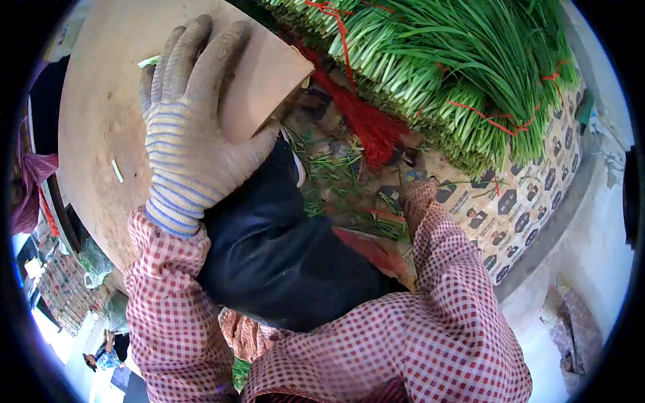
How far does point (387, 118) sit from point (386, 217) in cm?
32.3

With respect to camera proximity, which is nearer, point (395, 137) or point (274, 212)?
point (274, 212)

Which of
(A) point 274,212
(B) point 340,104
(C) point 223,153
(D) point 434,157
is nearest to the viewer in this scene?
(C) point 223,153

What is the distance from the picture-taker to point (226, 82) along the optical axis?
0.429 feet

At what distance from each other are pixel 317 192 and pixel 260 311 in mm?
468

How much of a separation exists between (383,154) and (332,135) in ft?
0.490

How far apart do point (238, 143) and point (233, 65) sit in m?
0.065

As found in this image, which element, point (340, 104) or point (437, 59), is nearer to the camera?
point (437, 59)

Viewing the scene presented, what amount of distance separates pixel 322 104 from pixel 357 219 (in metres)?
0.385

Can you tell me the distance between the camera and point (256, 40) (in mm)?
116

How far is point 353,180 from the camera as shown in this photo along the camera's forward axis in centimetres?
59.6

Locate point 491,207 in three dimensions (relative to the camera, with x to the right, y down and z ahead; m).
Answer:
(0.680, 0.043, 0.635)

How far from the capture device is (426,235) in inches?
13.67

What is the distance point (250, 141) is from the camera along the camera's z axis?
15.3 centimetres

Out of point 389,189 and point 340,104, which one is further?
point 389,189

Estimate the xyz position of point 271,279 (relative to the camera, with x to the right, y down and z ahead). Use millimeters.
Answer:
(-52, 81, 187)

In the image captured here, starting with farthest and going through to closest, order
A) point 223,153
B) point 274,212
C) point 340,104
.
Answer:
point 340,104 → point 274,212 → point 223,153

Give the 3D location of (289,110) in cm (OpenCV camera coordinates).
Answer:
(-9.2, -23.2, 51.1)

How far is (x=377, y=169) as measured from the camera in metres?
0.578

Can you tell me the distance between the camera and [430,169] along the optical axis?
1.898 ft

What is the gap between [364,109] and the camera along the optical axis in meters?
0.485

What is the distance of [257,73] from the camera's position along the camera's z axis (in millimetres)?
129

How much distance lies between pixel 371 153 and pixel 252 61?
0.466m
